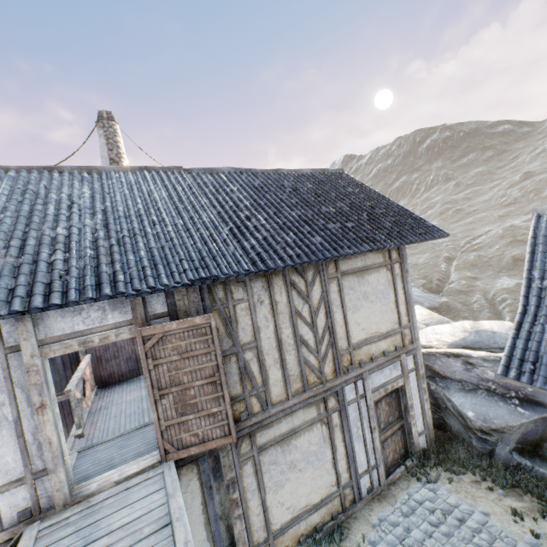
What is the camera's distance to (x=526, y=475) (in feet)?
20.6

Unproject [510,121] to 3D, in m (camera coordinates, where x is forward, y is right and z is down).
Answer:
(79.38, 68.83, -44.03)

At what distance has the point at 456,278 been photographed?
1282 inches

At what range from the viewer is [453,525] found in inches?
221

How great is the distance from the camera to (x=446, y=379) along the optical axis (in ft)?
26.9

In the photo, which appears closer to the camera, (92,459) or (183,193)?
(92,459)

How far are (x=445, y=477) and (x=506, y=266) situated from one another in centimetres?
3398

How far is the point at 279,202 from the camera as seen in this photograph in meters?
7.03

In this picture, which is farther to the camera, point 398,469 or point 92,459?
point 398,469

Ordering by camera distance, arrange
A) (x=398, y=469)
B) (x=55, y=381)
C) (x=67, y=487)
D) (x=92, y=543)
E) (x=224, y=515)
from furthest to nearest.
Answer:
(x=55, y=381) > (x=398, y=469) > (x=224, y=515) > (x=67, y=487) > (x=92, y=543)

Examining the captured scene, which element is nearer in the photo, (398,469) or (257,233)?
(257,233)

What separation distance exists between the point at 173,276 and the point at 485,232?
5063 centimetres

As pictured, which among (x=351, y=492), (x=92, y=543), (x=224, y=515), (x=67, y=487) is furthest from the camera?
(x=351, y=492)

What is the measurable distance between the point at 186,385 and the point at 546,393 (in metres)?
8.18

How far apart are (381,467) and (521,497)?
9.36ft

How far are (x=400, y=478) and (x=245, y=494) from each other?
4278 millimetres

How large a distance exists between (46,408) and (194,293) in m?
2.53

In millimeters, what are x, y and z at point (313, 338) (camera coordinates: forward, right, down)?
(5949, 864, 1422)

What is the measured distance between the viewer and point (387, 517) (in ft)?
19.7

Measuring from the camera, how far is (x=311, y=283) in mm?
5953

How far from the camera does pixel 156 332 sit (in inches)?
171

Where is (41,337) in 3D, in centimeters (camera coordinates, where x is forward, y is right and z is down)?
(384, -326, 89)

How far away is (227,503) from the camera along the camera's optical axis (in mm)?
4891
